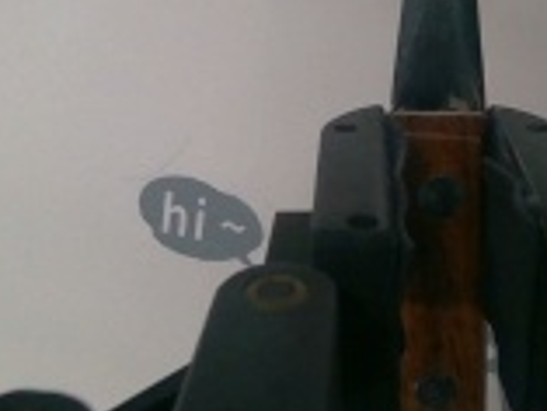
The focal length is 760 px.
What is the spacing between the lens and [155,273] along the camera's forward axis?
19.4 centimetres

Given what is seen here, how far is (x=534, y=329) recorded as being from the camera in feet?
0.247

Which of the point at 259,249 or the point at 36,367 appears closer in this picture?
the point at 259,249

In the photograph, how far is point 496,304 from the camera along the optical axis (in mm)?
86

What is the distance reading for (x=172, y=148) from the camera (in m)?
0.187

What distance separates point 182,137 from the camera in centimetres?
18.6

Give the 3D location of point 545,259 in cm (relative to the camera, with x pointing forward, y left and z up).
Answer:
(7.3, -2.7, -0.5)

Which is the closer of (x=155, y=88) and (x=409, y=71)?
(x=409, y=71)

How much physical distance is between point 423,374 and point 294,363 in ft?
0.114

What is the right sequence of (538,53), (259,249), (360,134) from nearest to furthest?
(360,134) → (538,53) → (259,249)

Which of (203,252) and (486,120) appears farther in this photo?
(203,252)

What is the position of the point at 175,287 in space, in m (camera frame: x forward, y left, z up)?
(0.193, 0.023, -0.019)

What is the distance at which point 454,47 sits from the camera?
97 mm

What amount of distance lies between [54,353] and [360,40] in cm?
11.4

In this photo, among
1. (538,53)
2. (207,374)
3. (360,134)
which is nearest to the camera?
(207,374)

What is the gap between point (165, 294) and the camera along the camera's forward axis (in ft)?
0.636

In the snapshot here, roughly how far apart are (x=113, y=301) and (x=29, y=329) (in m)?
0.026

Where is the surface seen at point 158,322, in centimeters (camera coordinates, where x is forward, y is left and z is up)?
(19.6, 2.7, -2.8)

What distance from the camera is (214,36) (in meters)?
0.179

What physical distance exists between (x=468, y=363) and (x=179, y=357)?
0.115 metres

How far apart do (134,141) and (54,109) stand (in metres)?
0.024

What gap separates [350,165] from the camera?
86 millimetres
